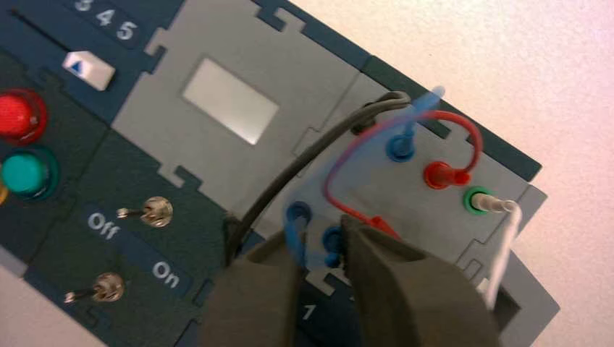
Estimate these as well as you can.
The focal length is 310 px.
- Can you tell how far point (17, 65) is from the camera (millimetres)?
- Around 176mm.
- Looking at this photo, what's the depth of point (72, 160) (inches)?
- Around 6.9in.
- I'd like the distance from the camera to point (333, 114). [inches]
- Around 6.2in.
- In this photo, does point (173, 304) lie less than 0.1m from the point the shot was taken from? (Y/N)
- N.
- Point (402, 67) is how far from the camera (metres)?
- Around 0.236m.
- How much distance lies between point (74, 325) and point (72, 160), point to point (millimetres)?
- Around 195mm.
